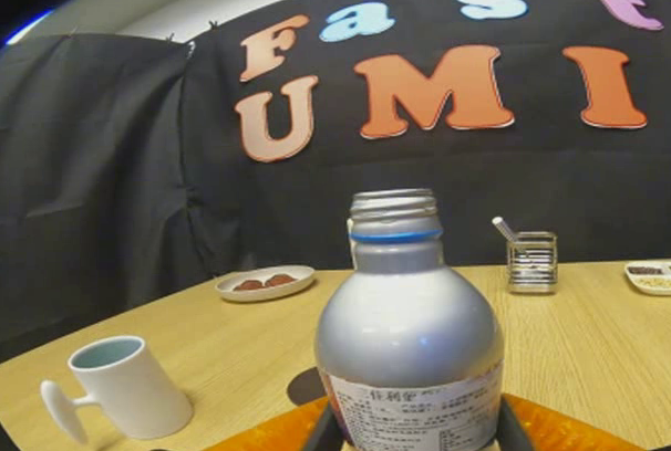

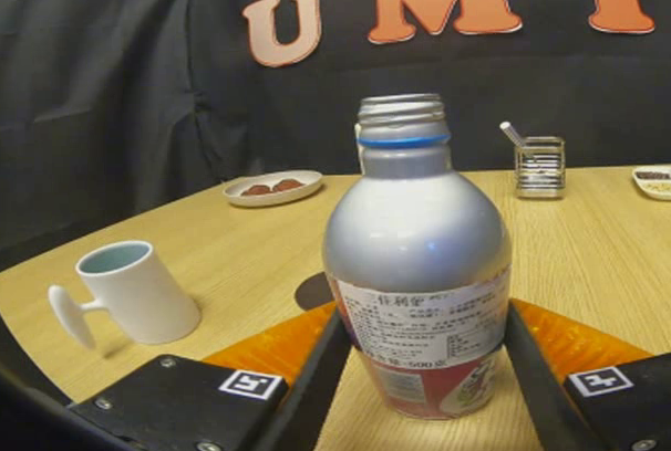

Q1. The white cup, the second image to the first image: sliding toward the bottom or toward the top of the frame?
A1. Toward the bottom

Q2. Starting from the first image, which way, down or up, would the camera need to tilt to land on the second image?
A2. Down

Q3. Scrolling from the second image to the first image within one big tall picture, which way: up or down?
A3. Up

